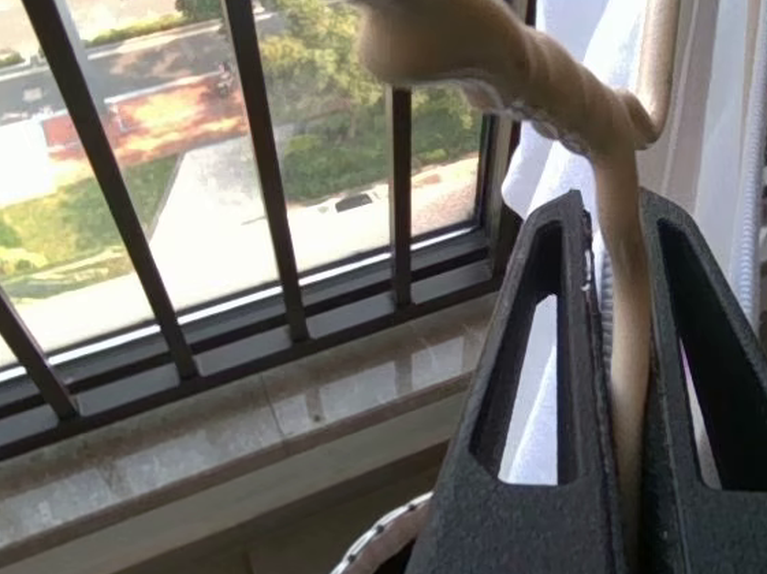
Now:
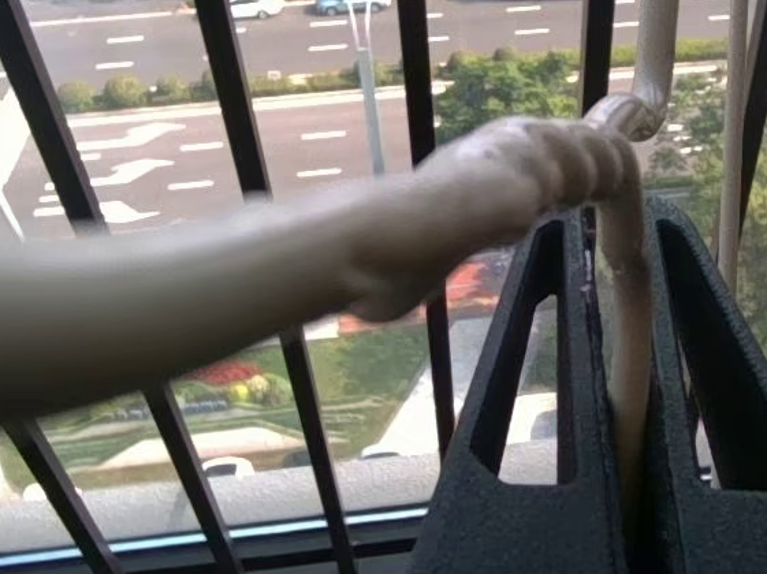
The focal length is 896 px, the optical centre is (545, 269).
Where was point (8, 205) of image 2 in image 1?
out of view
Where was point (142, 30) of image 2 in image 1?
out of view
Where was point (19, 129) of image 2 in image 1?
out of view
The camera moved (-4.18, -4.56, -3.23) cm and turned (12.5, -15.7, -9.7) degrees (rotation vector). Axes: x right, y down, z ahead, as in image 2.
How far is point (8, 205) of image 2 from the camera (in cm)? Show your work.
Same point in image 1: out of view, so can't triangulate
Depth ≈ 57.5 cm
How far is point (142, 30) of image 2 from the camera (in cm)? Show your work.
Same point in image 1: out of view, so can't triangulate
Depth ≈ 51.2 cm
